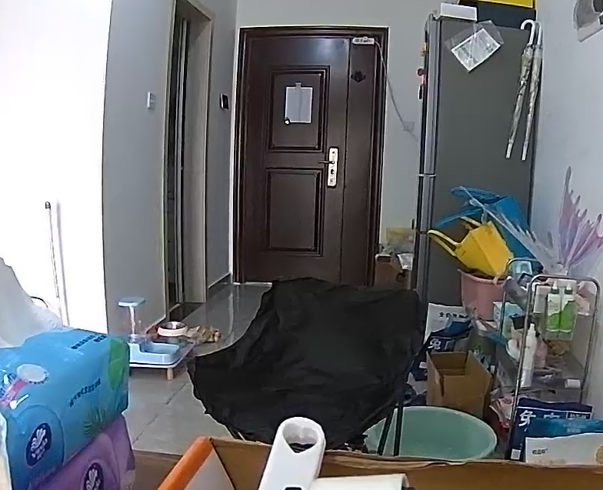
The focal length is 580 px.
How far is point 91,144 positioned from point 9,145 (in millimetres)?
456

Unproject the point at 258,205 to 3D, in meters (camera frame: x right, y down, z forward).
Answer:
(-0.349, -0.320, 4.633)

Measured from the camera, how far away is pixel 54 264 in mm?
2527

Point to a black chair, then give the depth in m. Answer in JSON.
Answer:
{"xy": [313, 362], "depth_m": 1.535}

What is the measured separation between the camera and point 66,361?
301mm

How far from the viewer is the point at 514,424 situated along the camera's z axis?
1.679m

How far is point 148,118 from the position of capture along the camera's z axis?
3.025 m

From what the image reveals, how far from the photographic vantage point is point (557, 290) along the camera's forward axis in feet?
5.359

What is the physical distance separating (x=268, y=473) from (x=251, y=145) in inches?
174.56

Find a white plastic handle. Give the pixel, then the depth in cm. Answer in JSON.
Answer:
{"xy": [290, 470], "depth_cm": 26.8}

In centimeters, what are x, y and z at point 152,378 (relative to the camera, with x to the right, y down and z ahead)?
(-69.8, 59.9, 256.0)

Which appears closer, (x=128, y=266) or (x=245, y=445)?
(x=245, y=445)

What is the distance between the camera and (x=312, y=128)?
14.786 ft

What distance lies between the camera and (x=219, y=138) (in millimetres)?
4272

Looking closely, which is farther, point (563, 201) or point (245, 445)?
point (563, 201)

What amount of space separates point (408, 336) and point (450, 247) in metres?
1.185

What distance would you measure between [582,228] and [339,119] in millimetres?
2787

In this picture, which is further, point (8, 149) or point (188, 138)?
point (188, 138)

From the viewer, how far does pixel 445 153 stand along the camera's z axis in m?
2.755
